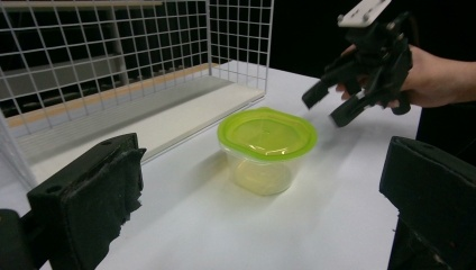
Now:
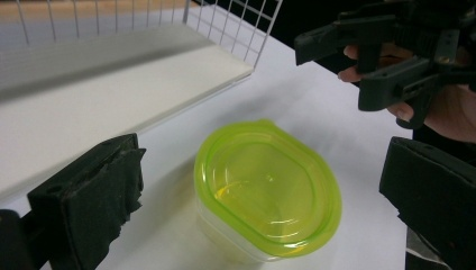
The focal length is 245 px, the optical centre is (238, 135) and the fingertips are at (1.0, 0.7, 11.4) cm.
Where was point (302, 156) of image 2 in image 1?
[290, 121]
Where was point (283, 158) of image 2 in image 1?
[277, 125]
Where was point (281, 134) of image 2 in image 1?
[275, 112]
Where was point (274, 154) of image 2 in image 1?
[271, 124]
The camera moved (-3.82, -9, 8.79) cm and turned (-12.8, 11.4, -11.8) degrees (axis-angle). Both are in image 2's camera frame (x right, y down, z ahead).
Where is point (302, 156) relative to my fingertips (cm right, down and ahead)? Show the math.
Same point in image 1: (290, 121)
Lens distortion: small
With the camera's turn undone = (290, 121) rotated by (12.8, -11.4, 11.8) degrees = (249, 72)
Disparity in y = 72 - 156 = -84 px
Pixels from centre = 72 - 135 = -63 px
Depth = (focal length · move down - pixels from centre · move ahead) / disparity = (245 · (-9) - (-63) · 8.79) / (-84) = (-2205 - (-553.77)) / (-84) = -1651.23 / (-84) = 19.7 cm
Right of the camera = (x - centre x) · depth / focal length = (302 - 238) · 19.7 / 245 = 5.1 cm
Down from the camera = (y - centre y) · depth / focal length = (156 - 135) · 19.7 / 245 = 1.7 cm
Offset = (right, down, depth) - fingertips = (5.1, 1.7, 19.7) - (1.0, 0.7, 11.4) = (4.1, 1.0, 8.3) cm
Would closing now pinch that exact spot? no
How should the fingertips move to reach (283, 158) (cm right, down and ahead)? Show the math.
Same point in image 1: (277, 125)
Lens distortion: small
With the camera's turn undone = (277, 125) rotated by (12.8, -11.4, 11.8) degrees = (236, 73)
Disparity in y = 73 - 158 = -85 px
Pixels from centre = 73 - 135 = -62 px
Depth = (focal length · move down - pixels from centre · move ahead) / disparity = (245 · (-9) - (-62) · 8.79) / (-85) = (-2205 - (-544.98)) / (-85) = -1660.02 / (-85) = 19.5 cm
Right of the camera = (x - centre x) · depth / focal length = (283 - 238) · 19.5 / 245 = 3.6 cm
Down from the camera = (y - centre y) · depth / focal length = (158 - 135) · 19.5 / 245 = 1.8 cm
Offset = (right, down, depth) - fingertips = (3.6, 1.8, 19.5) - (1.0, 0.7, 11.4) = (2.6, 1.1, 8.1) cm
Would closing now pinch that exact spot? no
